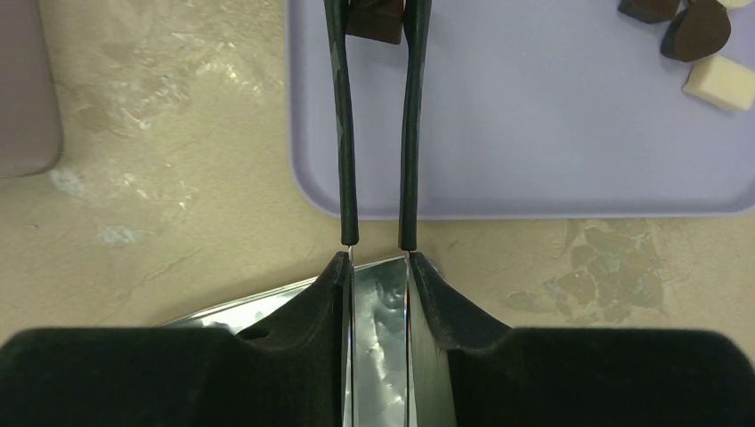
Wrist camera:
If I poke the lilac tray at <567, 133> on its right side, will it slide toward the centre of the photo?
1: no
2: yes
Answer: 2
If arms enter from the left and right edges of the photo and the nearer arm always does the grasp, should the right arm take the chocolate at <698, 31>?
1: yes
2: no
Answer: 1
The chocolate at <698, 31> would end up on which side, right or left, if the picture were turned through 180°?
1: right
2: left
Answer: 2
